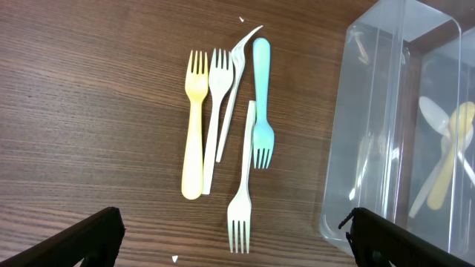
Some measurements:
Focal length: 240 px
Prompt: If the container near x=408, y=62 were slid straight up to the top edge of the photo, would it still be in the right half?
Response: Yes.

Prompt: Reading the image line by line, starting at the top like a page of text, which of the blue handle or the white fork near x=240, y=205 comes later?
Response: The white fork.

